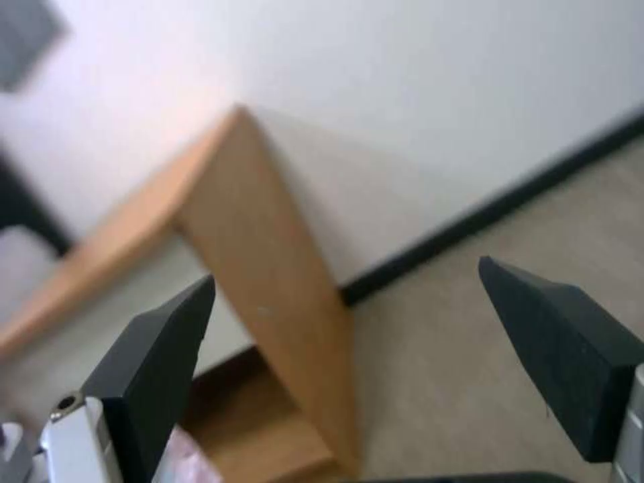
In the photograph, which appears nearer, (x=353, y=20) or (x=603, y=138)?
(x=353, y=20)

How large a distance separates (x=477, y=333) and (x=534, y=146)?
1.007ft

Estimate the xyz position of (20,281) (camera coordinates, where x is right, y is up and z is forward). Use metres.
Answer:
(-0.570, -0.055, 0.608)

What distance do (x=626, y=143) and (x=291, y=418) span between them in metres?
0.76

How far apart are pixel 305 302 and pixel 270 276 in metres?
0.11

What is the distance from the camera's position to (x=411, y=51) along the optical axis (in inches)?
22.89

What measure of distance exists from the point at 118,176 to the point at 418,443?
2.323 feet

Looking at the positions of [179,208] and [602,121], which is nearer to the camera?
[179,208]

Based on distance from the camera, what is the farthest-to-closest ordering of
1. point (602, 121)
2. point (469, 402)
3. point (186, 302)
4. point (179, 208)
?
point (602, 121)
point (469, 402)
point (179, 208)
point (186, 302)

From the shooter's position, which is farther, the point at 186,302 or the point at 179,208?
the point at 179,208

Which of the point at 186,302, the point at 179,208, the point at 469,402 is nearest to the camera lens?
the point at 186,302

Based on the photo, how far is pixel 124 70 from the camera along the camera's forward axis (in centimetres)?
60.4

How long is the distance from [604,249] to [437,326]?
0.29 metres

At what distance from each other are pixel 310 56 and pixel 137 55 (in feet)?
1.04

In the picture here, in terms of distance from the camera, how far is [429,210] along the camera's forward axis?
2.326 feet

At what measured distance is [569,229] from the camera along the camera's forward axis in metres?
0.60

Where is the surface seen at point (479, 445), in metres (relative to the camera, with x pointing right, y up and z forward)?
(0.239, -0.232, 0.494)

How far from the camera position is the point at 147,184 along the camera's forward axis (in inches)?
25.16

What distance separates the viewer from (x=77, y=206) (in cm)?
71.5

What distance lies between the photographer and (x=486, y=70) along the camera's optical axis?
59.1 centimetres

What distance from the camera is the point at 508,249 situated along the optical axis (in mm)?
656

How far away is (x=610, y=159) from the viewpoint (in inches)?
25.02

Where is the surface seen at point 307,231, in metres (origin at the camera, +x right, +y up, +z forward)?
(-0.033, 0.019, 0.715)
